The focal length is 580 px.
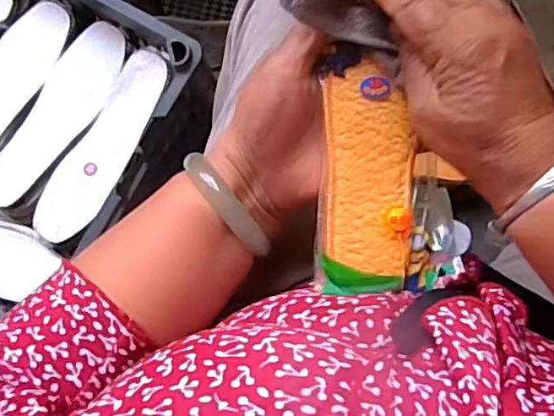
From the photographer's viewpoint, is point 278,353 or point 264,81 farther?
point 264,81

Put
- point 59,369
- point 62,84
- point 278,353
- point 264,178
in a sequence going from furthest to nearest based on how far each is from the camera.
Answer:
point 62,84 → point 264,178 → point 59,369 → point 278,353

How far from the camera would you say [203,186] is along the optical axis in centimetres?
32.5

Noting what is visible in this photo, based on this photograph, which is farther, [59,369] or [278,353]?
[59,369]

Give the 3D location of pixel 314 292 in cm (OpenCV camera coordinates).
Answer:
(2.1, 4.8, 32.7)

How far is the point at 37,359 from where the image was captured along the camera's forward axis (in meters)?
0.298

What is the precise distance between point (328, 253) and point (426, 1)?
5.54 inches

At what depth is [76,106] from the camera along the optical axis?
625 mm

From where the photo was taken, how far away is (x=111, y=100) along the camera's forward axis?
2.002 feet

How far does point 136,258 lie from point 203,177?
0.191 feet

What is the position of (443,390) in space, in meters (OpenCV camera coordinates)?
(0.067, 0.073, 0.230)

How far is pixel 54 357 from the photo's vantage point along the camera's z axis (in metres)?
0.297

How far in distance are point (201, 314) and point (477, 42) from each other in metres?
0.203

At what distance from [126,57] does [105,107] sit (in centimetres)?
6.4

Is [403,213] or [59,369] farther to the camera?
[403,213]

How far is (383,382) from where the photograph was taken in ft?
0.742

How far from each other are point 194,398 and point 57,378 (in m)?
0.110

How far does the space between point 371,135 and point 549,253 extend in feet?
0.367

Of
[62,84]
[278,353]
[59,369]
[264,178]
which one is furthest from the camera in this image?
[62,84]

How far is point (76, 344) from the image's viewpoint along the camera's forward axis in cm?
30.0

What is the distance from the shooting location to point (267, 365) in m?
0.231

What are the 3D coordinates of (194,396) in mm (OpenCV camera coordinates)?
(-32, 73, 223)

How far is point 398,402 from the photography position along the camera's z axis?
8.65 inches
